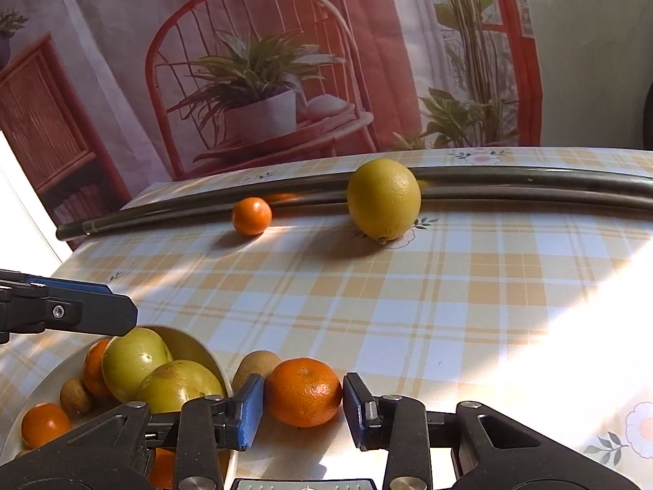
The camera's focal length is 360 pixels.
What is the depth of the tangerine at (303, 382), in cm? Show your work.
True size ≈ 3.0 cm
Endpoints: (303, 357), (303, 427)
Size in pixels = 427 − 357 = 70 px
Distance from the camera = focal length × true size ÷ size in pixels = 360 × 3.0 ÷ 70 = 15.4 cm
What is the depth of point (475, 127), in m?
0.704
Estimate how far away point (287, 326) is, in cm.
22.8
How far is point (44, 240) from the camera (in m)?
1.060
